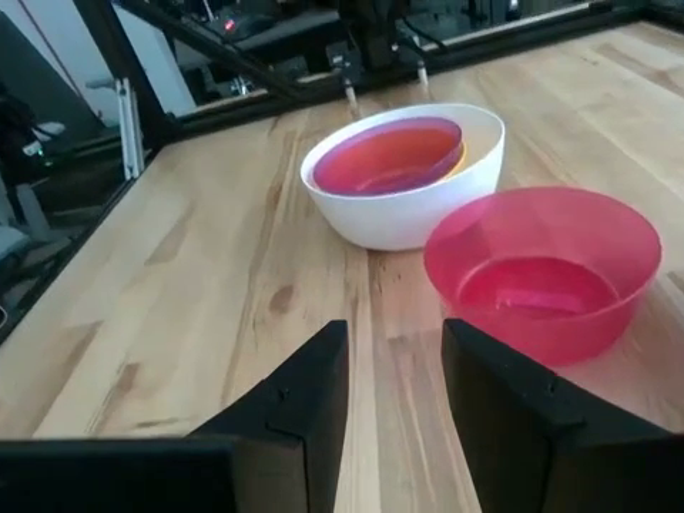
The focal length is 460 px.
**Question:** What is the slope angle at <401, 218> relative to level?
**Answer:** 75 degrees

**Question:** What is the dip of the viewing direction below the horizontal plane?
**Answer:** 34 degrees

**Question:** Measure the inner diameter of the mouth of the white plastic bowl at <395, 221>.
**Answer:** 14.5 centimetres

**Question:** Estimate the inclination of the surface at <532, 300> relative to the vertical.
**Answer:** 88 degrees

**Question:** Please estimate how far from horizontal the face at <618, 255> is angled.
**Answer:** 73 degrees

